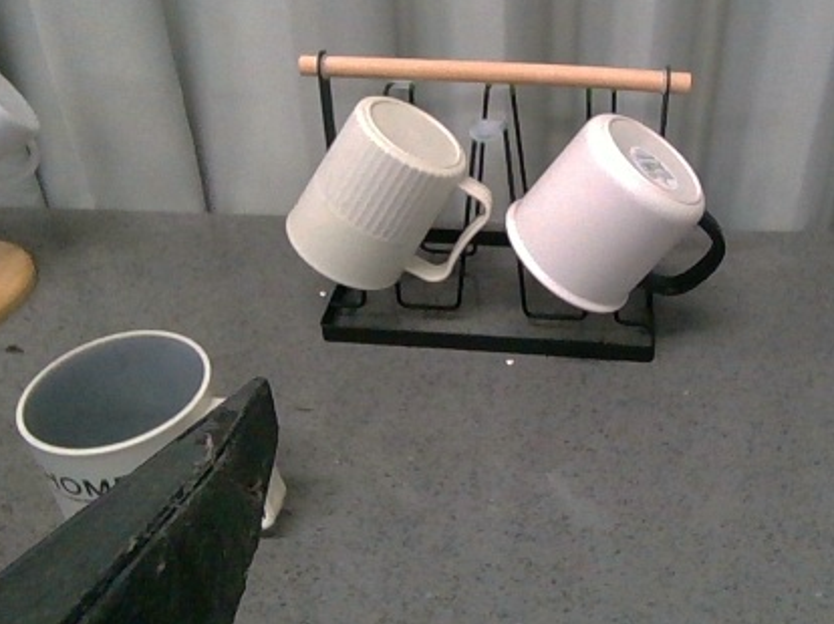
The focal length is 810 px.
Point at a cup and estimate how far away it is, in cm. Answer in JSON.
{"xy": [383, 184], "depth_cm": 46.1}
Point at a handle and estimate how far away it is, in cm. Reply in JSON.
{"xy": [432, 270], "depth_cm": 52.6}
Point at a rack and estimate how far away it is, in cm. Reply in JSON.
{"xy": [490, 308], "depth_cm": 57.9}
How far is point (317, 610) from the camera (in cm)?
37.7
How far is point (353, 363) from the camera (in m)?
0.530
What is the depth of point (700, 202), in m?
0.467
